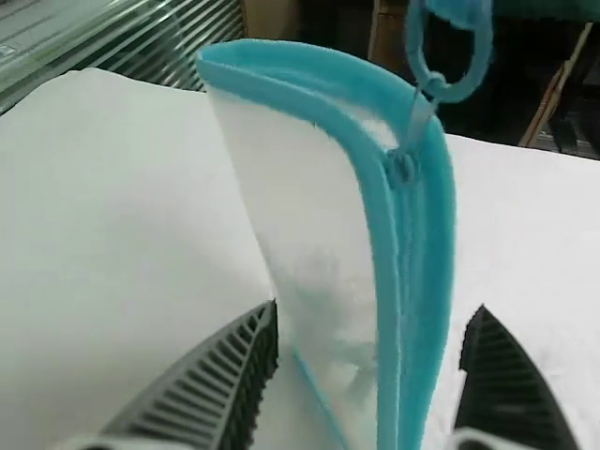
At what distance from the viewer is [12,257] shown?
35.4 cm

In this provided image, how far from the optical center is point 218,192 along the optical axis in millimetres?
423

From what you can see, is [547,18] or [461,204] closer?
[461,204]

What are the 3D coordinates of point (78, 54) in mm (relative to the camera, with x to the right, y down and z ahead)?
(-352, -271, 670)

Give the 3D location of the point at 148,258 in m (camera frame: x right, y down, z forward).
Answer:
(-0.129, 0.027, 0.360)

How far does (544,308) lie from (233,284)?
0.827ft

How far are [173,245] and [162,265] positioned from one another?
0.94 inches

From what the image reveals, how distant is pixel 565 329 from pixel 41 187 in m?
0.485

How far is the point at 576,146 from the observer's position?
1832mm

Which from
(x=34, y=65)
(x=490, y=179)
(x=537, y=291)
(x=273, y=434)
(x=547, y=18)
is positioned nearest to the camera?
(x=273, y=434)

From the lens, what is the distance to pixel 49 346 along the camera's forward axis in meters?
0.299

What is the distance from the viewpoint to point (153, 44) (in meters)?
0.849

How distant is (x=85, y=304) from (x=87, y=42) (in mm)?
541

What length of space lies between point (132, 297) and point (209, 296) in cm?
5.9

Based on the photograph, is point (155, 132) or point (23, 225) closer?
point (23, 225)

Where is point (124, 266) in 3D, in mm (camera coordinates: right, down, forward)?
(-147, 33, 352)

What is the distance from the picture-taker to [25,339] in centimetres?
30.1

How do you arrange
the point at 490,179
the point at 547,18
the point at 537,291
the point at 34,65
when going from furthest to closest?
the point at 547,18
the point at 34,65
the point at 490,179
the point at 537,291

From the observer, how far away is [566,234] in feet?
1.322

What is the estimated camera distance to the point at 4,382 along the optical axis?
27.9 cm

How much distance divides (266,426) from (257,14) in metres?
1.247

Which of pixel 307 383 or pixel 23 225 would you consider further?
pixel 23 225

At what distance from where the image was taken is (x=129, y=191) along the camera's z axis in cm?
41.8
